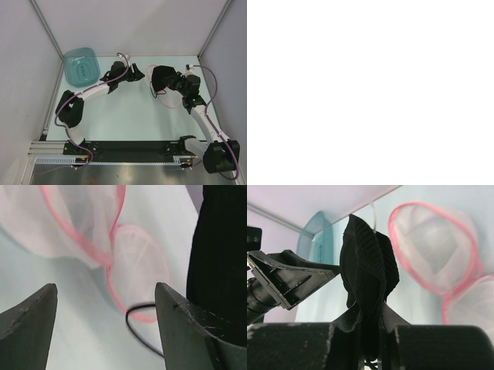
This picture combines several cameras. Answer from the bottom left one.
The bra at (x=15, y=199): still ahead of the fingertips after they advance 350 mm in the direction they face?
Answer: no
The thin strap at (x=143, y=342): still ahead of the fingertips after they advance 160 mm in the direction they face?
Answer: no
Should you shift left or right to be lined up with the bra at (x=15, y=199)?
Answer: Left, as far as I can tell.
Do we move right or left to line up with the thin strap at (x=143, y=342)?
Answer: The thin strap at (x=143, y=342)? right.
